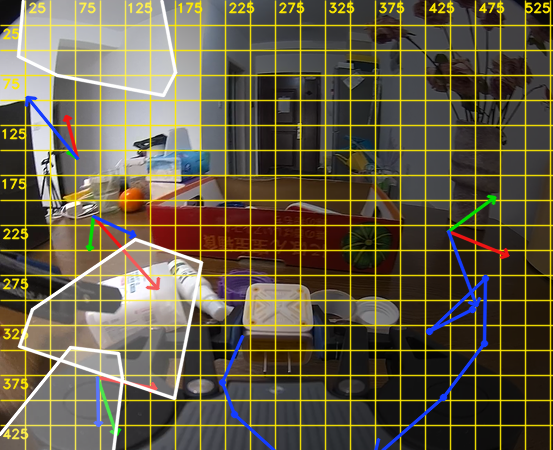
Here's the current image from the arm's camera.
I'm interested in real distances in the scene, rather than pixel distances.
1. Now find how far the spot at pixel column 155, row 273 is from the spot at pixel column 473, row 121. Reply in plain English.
roughly 62.7 cm
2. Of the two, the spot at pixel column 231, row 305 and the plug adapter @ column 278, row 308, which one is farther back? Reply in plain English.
The spot at pixel column 231, row 305 is the more distant one.
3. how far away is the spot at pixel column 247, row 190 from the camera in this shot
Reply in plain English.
That's 51.5 cm.
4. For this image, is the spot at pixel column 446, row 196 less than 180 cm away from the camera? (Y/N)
Y
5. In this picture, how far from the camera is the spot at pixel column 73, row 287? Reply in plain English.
Around 10.5 cm.
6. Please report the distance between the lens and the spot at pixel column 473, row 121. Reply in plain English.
The depth is 37.7 cm.
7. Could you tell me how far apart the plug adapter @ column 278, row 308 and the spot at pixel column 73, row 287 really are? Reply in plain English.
11.4 cm or so.
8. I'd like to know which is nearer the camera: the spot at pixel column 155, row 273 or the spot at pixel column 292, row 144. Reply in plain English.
Pretty sure it's the spot at pixel column 155, row 273.
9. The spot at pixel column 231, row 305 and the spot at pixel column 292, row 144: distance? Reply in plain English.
It's about 473.8 cm.
